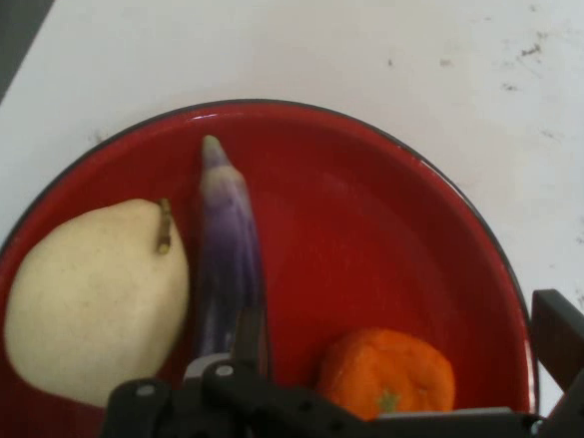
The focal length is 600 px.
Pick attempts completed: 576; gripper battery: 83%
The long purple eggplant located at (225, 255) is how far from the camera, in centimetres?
26.7
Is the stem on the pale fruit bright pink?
No, the stem on the pale fruit is brown.
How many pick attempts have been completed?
576 pick attempts
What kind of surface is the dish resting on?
It is resting on a white surface with some dark scuffs and marks.
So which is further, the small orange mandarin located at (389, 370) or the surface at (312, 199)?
surface at (312, 199)
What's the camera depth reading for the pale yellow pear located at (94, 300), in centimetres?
23.5
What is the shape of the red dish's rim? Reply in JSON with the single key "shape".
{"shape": "round"}
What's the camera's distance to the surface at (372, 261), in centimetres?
29.9
